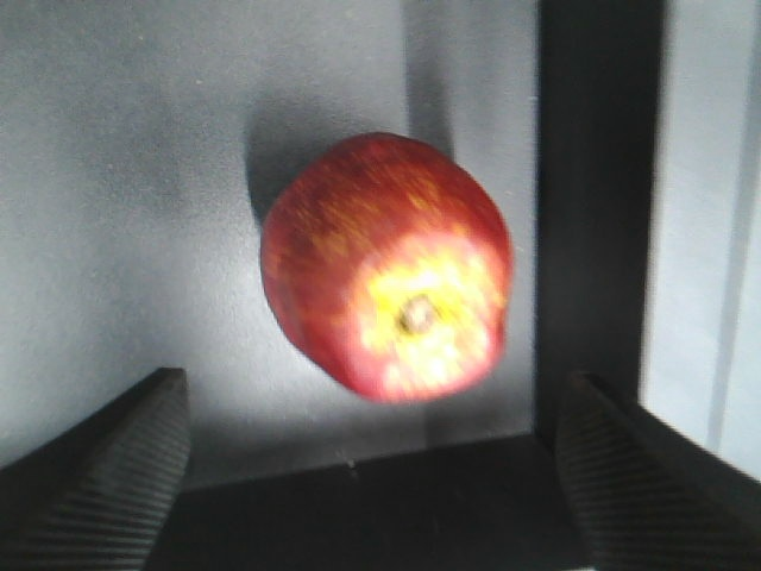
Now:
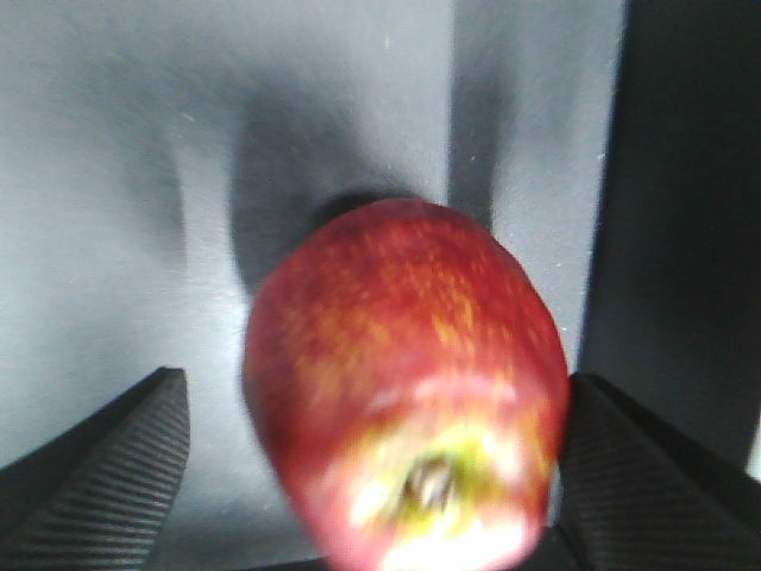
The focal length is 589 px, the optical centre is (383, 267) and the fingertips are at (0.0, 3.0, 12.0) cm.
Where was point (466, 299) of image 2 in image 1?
[431, 183]
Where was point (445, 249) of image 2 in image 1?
[412, 156]
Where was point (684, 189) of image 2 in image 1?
[594, 117]
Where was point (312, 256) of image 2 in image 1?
[312, 175]
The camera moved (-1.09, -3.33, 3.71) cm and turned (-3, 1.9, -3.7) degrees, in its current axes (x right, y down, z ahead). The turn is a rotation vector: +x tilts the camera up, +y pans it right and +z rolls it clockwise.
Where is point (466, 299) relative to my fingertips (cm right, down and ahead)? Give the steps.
In image 1: (431, 183)
Lens distortion: small
With the camera's turn undone = (431, 183) rotated by (3, -1.9, 3.7) degrees = (418, 154)
Parallax in y = 154 − 299 = -145 px
Pixels from centre = 154 − 267 = -113 px
Depth = (focal length × move down − pixels from centre × move ahead) ÷ parallax = (589 × (-3.33) − (-113) × 3.71) ÷ (-145) = (-1961.37 − (-419.23)) ÷ (-145) = -1542.14 ÷ (-145) = 10.6 cm
Right of the camera = (x − centre x) × depth ÷ focal length = (466 − 383) × 10.6 ÷ 589 = 1.5 cm
Down from the camera = (y − centre y) × depth ÷ focal length = (299 − 267) × 10.6 ÷ 589 = 0.6 cm
Offset = (right, down, depth) − fingertips = (1.5, 0.6, 10.6) − (0.0, 3.0, 12.0) = (1.5, -2.4, -1.4) cm
Between the fingers? no
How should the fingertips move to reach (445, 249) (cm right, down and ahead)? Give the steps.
In image 1: (412, 156)
Lens distortion: small
With the camera's turn undone = (412, 156) rotated by (3, -1.9, 3.7) degrees = (401, 125)
Parallax in y = 125 − 249 = -124 px
Pixels from centre = 125 − 267 = -142 px
Depth = (focal length × move down − pixels from centre × move ahead) ÷ parallax = (589 × (-3.33) − (-142) × 3.71) ÷ (-124) = (-1961.37 − (-526.82)) ÷ (-124) = -1434.55 ÷ (-124) = 11.6 cm
Right of the camera = (x − centre x) × depth ÷ focal length = (445 − 383) × 11.6 ÷ 589 = 1.2 cm
Down from the camera = (y − centre y) × depth ÷ focal length = (249 − 267) × 11.6 ÷ 589 = -0.4 cm
Offset = (right, down, depth) − fingertips = (1.2, -0.4, 11.6) − (0.0, 3.0, 12.0) = (1.2, -3.4, -0.4) cm
Between the fingers? no
